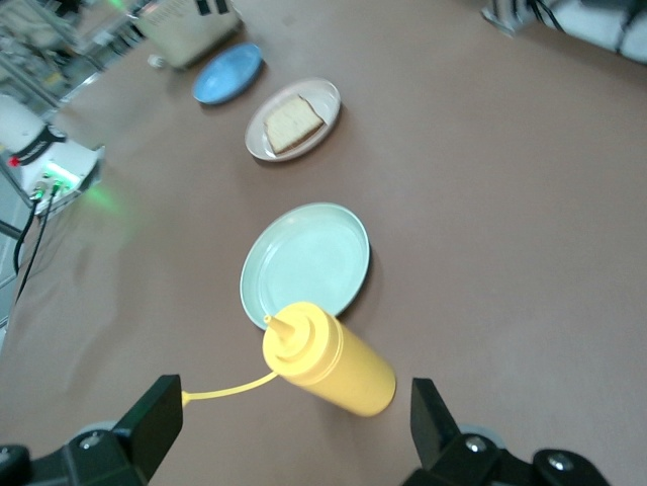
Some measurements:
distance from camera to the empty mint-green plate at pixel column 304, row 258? 0.558 meters
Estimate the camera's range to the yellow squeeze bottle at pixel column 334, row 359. 0.301 meters
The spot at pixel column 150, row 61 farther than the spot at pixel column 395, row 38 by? 0.560 meters
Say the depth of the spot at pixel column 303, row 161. 0.684 meters
